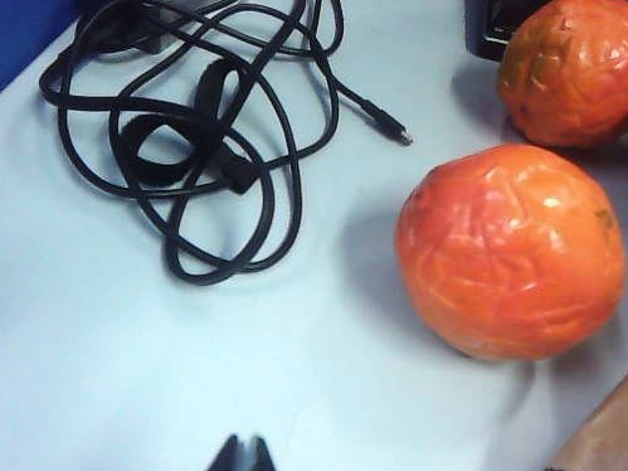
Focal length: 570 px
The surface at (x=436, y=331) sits eight inches from the camera.
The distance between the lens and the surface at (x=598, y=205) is seven inches.
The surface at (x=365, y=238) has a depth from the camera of ten inches.
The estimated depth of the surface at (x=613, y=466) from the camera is six inches.
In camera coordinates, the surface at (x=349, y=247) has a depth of ten inches.
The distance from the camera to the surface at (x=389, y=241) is ten inches.
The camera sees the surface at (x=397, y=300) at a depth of nine inches.
